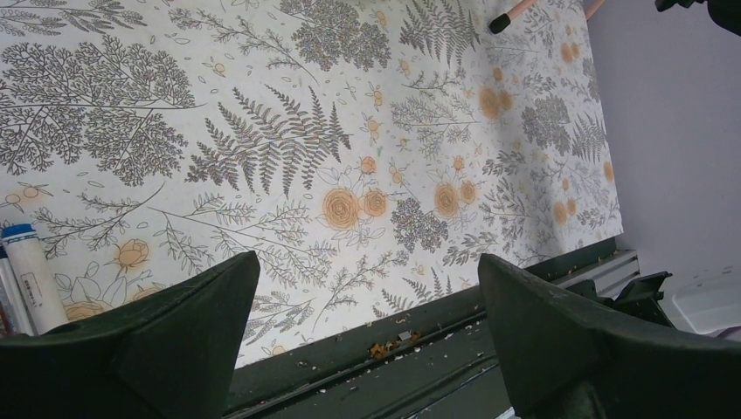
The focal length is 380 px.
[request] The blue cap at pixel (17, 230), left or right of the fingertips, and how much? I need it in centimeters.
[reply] 20.3cm to the left
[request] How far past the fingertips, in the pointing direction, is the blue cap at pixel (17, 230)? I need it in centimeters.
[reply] around 4.9cm
